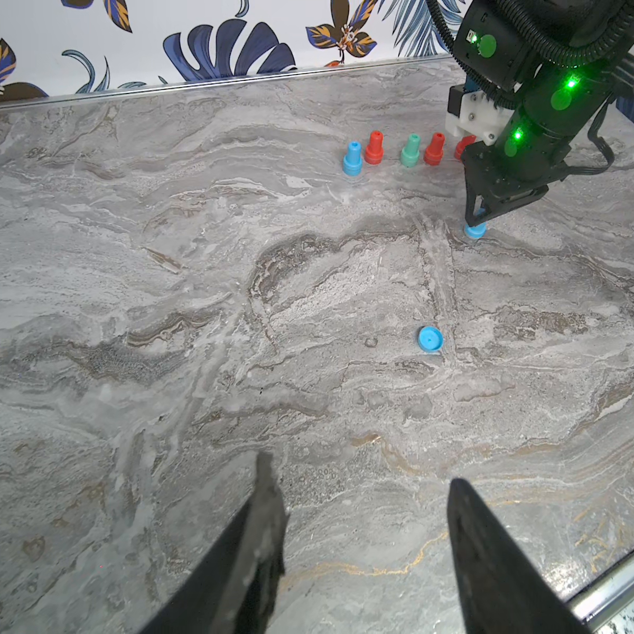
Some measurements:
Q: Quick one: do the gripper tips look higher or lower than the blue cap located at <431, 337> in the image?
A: Lower.
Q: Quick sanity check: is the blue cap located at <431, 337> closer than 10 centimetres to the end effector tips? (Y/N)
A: N.
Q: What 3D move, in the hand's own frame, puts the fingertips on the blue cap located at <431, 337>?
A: Right by 7.1 centimetres, down by 12.0 centimetres, forward by 26.1 centimetres.
